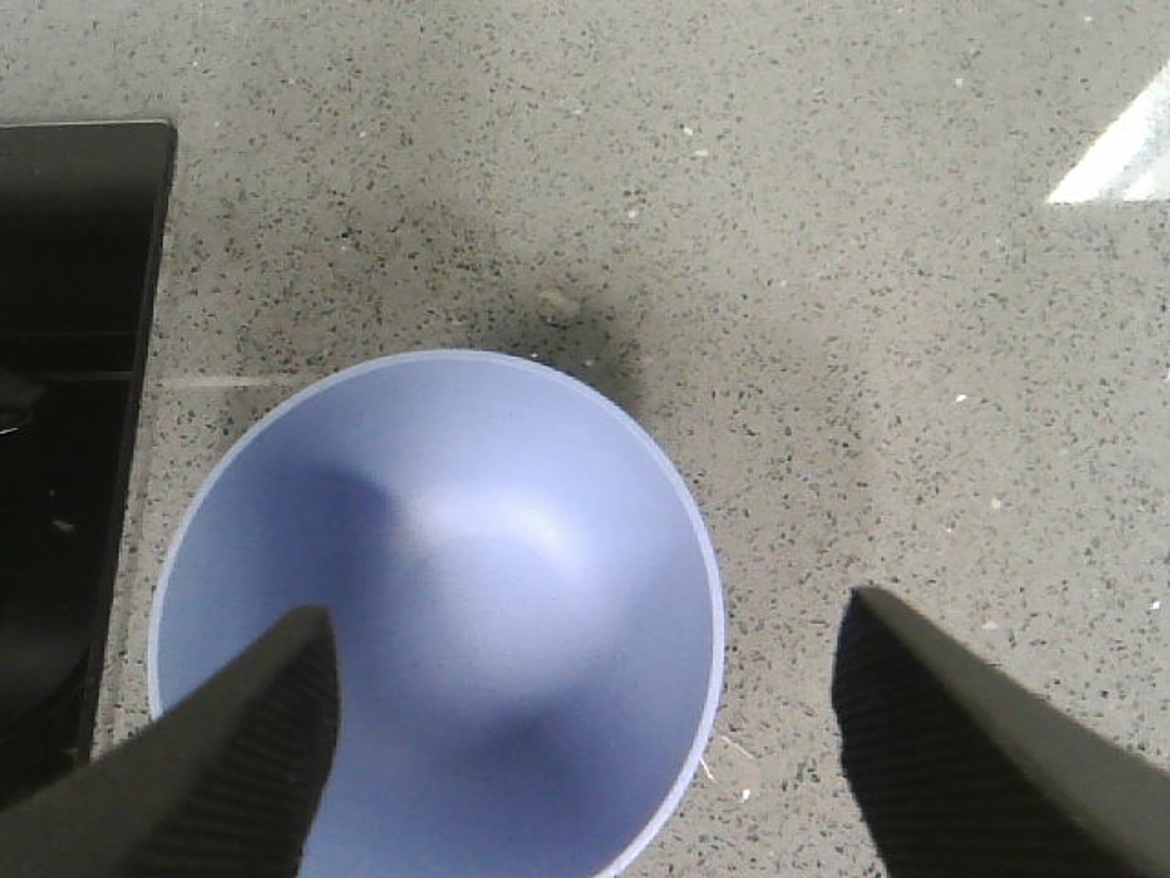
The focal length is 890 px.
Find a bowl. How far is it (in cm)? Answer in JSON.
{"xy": [501, 544], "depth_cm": 29.9}
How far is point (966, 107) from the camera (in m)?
0.34
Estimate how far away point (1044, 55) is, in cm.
35.0
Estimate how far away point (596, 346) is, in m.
0.33
